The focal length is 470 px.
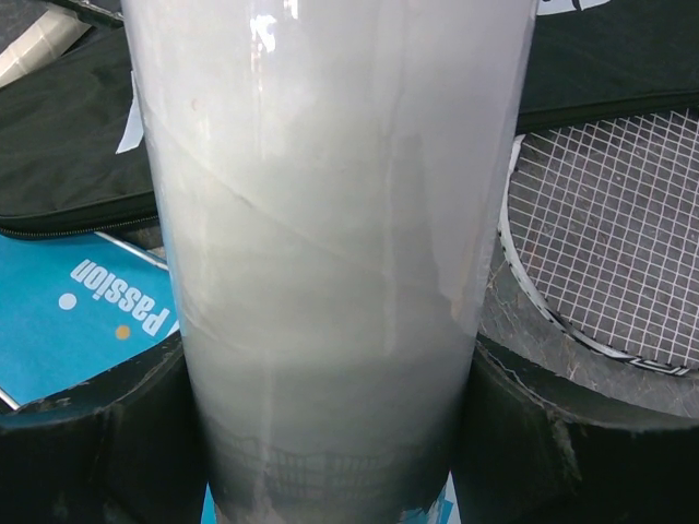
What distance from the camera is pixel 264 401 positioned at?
0.081 meters

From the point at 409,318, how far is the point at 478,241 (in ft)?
0.059

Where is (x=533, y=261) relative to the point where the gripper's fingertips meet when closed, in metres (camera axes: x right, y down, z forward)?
(0.130, -0.018, 0.173)

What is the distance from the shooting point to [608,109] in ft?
1.061

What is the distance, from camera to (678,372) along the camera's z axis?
1.011 feet

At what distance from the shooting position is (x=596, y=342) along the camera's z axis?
1.013 feet

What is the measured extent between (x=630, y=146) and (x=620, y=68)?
0.056 m

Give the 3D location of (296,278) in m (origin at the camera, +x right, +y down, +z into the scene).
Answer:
(-0.008, 0.003, 0.070)

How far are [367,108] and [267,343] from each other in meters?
0.039

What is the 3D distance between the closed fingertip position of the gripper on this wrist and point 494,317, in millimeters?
204

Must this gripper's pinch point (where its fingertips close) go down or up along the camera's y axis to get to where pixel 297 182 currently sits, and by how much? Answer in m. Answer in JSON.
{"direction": "up", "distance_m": 0.028}

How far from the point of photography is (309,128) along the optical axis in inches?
2.41

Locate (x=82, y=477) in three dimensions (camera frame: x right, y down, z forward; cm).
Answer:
(-3.5, 2.8, 6.0)

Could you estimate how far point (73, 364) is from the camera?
27.5 cm

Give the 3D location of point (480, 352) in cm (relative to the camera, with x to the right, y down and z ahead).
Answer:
(2.8, 2.0, 10.4)

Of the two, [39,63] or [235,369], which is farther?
[39,63]

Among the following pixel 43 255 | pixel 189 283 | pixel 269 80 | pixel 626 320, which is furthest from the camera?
pixel 626 320

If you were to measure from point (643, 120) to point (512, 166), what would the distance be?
0.357ft

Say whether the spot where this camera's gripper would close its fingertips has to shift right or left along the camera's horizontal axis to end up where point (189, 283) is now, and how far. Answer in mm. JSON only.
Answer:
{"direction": "left", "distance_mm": 21}

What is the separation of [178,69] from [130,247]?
10.76 inches

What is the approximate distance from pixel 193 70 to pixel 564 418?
0.225ft

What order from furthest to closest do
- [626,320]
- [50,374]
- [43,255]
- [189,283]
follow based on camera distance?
[626,320] > [43,255] > [50,374] > [189,283]

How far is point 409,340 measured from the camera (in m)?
0.078

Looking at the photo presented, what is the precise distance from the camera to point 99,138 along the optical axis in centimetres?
29.8

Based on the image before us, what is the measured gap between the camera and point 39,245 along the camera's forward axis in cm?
29.8

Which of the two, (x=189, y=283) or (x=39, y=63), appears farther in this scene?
(x=39, y=63)

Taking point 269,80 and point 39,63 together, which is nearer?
point 269,80
